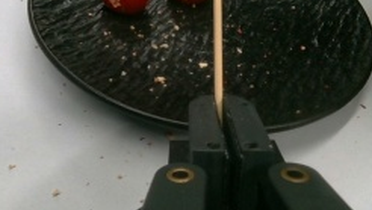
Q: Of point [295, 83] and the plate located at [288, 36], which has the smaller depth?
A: Point [295, 83].
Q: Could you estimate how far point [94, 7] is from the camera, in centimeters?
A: 20 centimeters.
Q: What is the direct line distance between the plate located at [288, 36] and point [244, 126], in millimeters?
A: 139 millimeters.
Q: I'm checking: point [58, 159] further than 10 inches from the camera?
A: No.
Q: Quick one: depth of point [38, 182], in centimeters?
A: 14 centimeters.
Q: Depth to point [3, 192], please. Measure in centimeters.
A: 13 centimeters.
